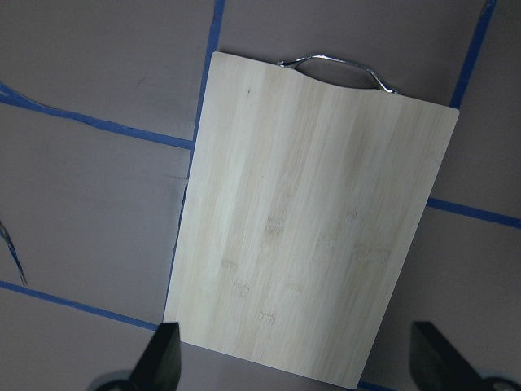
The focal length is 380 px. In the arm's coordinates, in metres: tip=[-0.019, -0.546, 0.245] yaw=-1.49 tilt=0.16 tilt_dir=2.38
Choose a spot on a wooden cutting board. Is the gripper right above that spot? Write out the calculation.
Wooden cutting board: at (312, 178)
Where the gripper would land: (303, 201)
Error right in the picture ≈ 0.008 m
Error up in the picture ≈ 0.024 m
Picture right, in the arm's axes = (cos(yaw), sin(yaw)) = (cos(-1.49), sin(-1.49)) = (0.081, -0.997)
Picture up, in the arm's axes = (-sin(yaw), cos(yaw)) = (0.997, 0.081)
Move = error right · picture right + error up · picture up = 0.008 · (0.081, -0.997) + 0.024 · (0.997, 0.081) = (0.025, -0.006) m
New position = tip + move = (-0.019, -0.546) + (0.025, -0.006) = (0.006, -0.552) m
Length of the move = √(0.025² + (-0.006)²) = 0.026 m
Lined up (within 0.02 m)? 0.026 ≥ 0.02, so no
